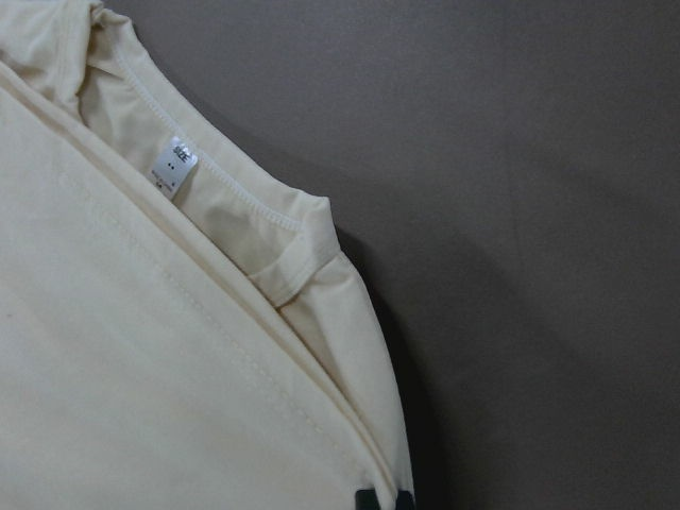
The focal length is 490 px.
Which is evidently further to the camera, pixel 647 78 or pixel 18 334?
pixel 18 334

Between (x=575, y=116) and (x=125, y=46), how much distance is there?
0.703 ft

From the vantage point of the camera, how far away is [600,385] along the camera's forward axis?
176 millimetres

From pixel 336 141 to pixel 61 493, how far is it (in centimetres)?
23.0

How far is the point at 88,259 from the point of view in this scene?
0.250 metres

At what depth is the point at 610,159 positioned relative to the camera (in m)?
0.177

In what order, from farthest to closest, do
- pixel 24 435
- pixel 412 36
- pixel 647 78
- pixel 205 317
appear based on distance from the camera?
pixel 24 435 > pixel 205 317 > pixel 412 36 > pixel 647 78

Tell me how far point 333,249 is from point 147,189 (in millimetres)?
102

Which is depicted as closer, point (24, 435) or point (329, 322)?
point (329, 322)

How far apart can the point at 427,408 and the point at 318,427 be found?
0.045m

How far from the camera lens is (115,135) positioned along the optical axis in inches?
9.83

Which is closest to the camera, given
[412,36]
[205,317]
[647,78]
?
[647,78]

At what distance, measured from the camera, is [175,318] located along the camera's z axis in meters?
0.230

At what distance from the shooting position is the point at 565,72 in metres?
0.183

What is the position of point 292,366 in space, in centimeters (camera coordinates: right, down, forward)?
(-1.9, 4.5, 19.6)

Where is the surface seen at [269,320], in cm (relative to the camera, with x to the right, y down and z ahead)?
(-3.1, 2.9, 20.9)

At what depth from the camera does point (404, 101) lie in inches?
7.99

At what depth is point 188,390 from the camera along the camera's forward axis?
226mm

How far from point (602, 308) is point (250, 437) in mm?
148

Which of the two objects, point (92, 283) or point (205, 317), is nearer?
point (205, 317)

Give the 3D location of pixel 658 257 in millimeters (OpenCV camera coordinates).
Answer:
(111, 1, 171)

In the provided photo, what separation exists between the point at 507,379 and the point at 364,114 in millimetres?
122

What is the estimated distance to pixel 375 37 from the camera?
0.682 feet
